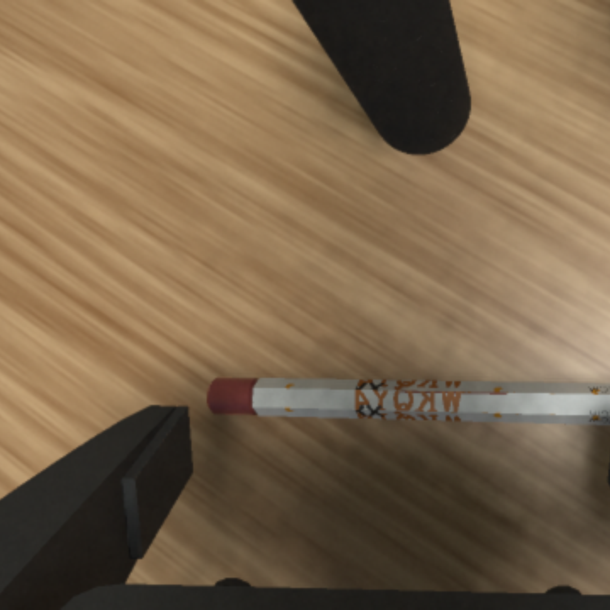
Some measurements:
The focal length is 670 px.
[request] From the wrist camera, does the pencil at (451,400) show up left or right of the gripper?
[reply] right
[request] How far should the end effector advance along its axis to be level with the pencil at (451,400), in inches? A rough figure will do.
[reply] 1 in
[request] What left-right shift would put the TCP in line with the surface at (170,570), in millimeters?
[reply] left: 63 mm
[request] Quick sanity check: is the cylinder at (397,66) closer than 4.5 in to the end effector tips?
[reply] yes
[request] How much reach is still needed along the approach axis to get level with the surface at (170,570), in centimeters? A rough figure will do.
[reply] 3 cm
